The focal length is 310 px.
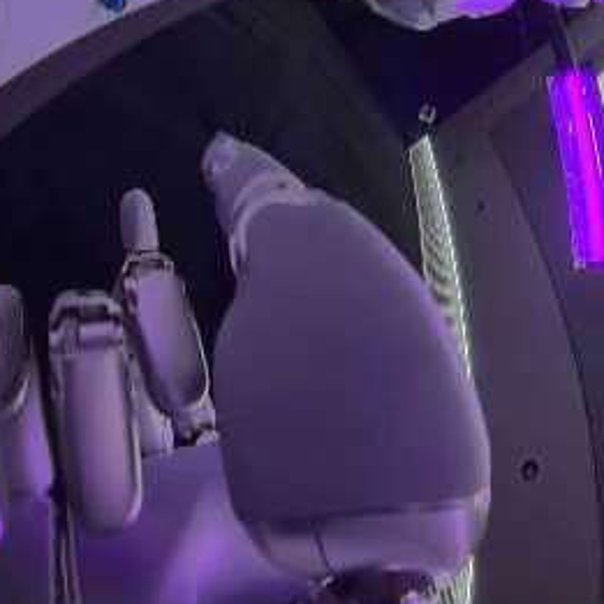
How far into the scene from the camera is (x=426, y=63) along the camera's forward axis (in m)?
2.635

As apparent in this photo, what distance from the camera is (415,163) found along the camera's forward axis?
121.97 inches

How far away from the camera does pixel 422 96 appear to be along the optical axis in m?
2.855

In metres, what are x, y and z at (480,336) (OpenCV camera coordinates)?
(1.154, 0.195, 1.897)

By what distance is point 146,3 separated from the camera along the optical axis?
26.5 centimetres

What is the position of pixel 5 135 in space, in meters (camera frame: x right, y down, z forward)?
(-0.276, -0.125, 0.186)

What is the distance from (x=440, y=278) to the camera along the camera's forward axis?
2.318 meters

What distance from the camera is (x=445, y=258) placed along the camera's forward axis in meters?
2.364

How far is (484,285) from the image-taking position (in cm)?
200.0

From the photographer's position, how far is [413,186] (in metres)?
2.987

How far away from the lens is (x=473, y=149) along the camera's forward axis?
2495 mm
